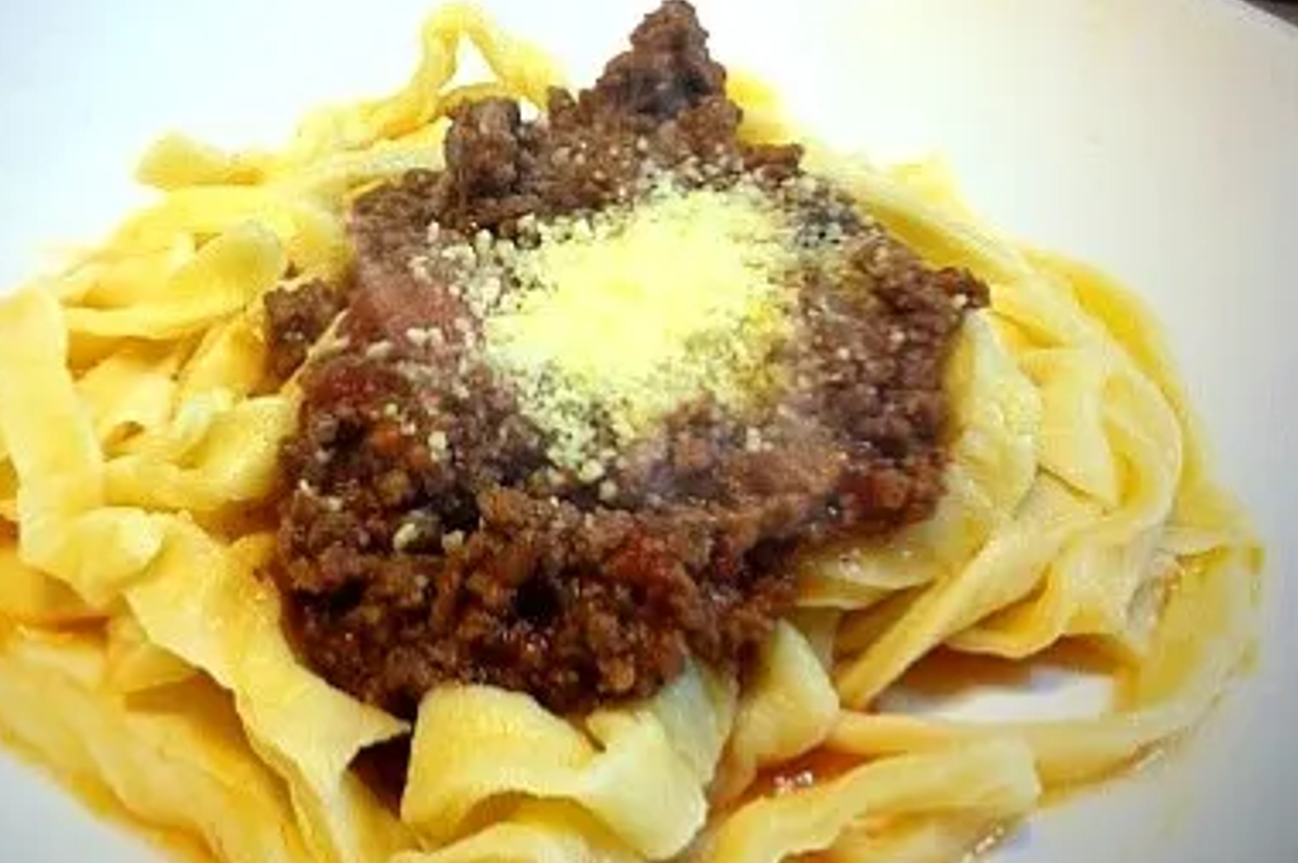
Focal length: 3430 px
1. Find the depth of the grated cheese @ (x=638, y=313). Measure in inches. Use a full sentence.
Along the camera's viewing axis, the grated cheese @ (x=638, y=313) is 16.8 inches out.
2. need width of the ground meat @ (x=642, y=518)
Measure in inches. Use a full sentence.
The physical width of the ground meat @ (x=642, y=518) comes out to 3.5 inches.
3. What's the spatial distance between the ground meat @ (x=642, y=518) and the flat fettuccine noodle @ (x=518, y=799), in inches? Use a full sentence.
The 3D distance between the ground meat @ (x=642, y=518) and the flat fettuccine noodle @ (x=518, y=799) comes to 1.6 inches.
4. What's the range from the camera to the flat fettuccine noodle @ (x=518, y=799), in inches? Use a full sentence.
From where the picture was taken, the flat fettuccine noodle @ (x=518, y=799) is about 17.1 inches away.
